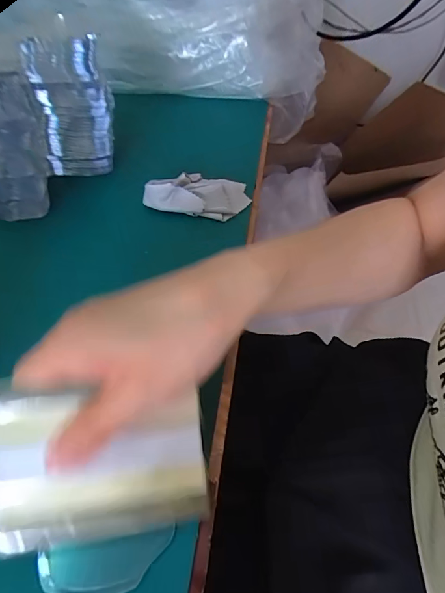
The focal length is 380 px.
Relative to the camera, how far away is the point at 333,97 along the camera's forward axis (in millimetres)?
1001

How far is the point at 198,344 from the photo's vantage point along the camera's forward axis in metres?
0.174

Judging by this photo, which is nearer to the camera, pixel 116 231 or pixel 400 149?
pixel 116 231

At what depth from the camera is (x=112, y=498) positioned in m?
0.185

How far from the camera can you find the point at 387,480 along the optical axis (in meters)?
0.288

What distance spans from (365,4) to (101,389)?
3.811 feet

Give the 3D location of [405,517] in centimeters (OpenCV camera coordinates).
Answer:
(13.3, 16.1, 27.2)

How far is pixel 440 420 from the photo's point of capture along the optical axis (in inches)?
7.59

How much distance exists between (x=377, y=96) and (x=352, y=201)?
0.307 metres

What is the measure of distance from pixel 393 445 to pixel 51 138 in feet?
1.321

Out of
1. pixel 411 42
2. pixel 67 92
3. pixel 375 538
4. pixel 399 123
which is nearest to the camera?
pixel 375 538

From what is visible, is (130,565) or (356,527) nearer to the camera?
(130,565)

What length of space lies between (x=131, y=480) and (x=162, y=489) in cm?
1.6

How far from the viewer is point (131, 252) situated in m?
0.422

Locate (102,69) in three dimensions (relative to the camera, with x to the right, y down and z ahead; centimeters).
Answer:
(-15.3, -28.8, 47.7)

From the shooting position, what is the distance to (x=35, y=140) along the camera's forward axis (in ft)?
1.138

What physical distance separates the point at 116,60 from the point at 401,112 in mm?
853

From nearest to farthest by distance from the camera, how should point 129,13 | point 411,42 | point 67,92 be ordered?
point 67,92, point 129,13, point 411,42

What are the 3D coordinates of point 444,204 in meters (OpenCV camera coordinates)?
(0.146, -0.061, 0.248)

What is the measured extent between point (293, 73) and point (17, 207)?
15.32 inches

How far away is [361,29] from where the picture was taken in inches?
38.65

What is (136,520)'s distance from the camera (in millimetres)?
188

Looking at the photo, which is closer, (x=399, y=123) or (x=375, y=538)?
(x=375, y=538)
